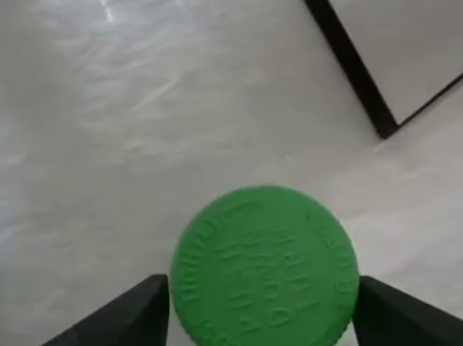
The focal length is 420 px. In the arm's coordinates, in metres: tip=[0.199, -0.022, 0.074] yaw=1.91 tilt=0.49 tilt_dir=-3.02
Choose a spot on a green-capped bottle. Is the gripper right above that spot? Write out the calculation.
Green-capped bottle: pixel (267, 295)
Spot straight below the gripper: (262, 292)
Gap right in the image ≈ -0.002 m
Gap up in the image ≈ 0.001 m
Image right, in the arm's axes = (cos(yaw), sin(yaw)) = (cos(1.91), sin(1.91)) = (-0.333, 0.943)
Image up, in the arm's axes = (-sin(yaw), cos(yaw)) = (-0.943, -0.333)
Move = gap right × image right + gap up × image up = -0.002 × (-0.333, 0.943) + 0.001 × (-0.943, -0.333) = (0.000, -0.002) m
Goal = tip + move = (0.199, -0.022) + (0.000, -0.002) = (0.199, -0.024) m
Distance to move = √(0.000² + (-0.002)²) = 0.002 m
Lined up (within 0.02 m)? 0.002 < 0.02, so yes
